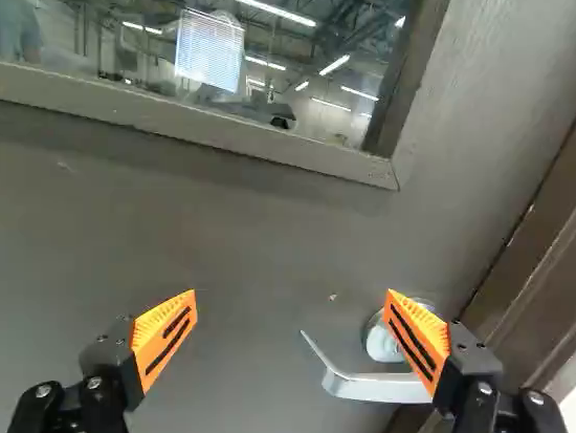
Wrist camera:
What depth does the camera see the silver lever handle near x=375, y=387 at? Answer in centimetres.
Around 18.8 cm
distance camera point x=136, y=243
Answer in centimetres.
Around 19.2 cm
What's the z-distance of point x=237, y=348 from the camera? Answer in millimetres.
Around 239 mm
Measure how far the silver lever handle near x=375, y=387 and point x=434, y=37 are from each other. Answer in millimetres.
Around 254 mm
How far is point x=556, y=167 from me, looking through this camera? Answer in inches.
Around 8.7 in
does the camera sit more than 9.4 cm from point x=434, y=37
Yep
